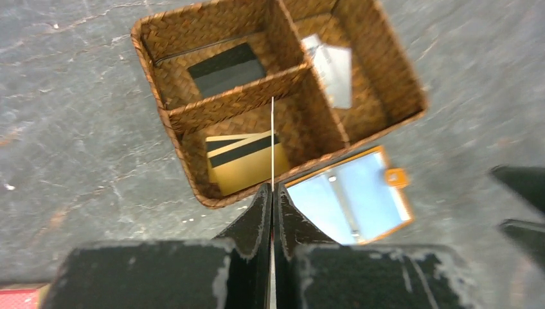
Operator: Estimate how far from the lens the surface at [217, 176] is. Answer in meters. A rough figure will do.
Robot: 0.32 meters
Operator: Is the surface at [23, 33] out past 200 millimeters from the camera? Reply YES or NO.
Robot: YES
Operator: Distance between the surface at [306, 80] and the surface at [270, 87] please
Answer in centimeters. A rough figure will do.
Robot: 4 centimeters
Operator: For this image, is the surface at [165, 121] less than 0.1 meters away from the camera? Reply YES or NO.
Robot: NO
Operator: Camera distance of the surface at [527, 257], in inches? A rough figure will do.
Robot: 8 inches
